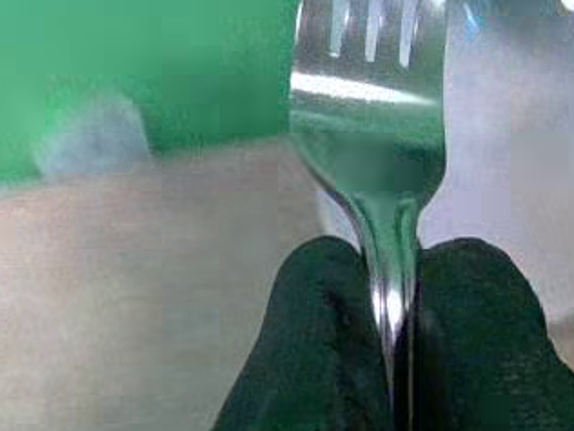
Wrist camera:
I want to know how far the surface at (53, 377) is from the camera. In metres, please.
The camera is 0.248 m from the surface at (53, 377).
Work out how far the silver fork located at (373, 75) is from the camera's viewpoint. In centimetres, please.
Estimated at 10.9 cm.
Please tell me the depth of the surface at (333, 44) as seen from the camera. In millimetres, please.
The depth is 111 mm.
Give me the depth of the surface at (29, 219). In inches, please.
11.6 in from the camera.
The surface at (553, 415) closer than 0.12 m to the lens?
Yep
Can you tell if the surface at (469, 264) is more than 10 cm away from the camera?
Nope
